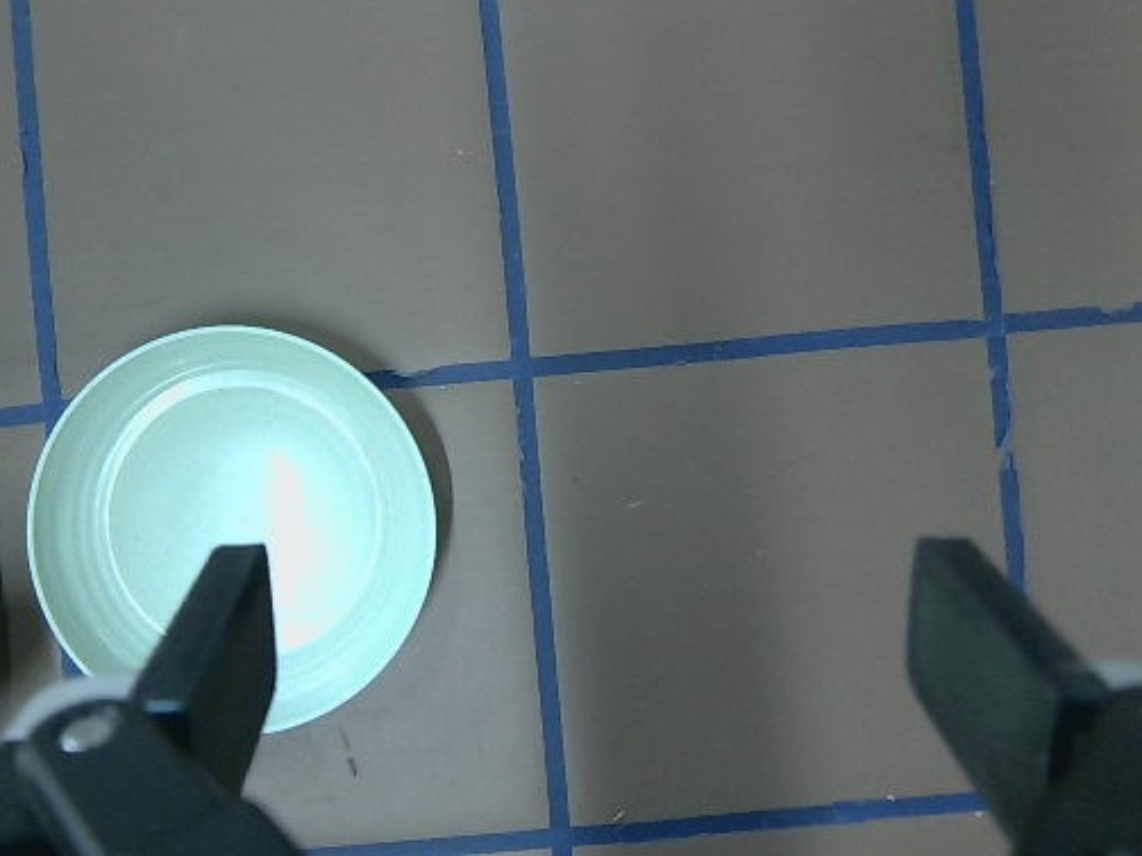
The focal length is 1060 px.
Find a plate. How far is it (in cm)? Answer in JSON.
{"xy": [237, 527], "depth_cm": 52.9}
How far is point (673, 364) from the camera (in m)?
0.535
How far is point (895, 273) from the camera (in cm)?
53.5
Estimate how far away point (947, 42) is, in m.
0.537
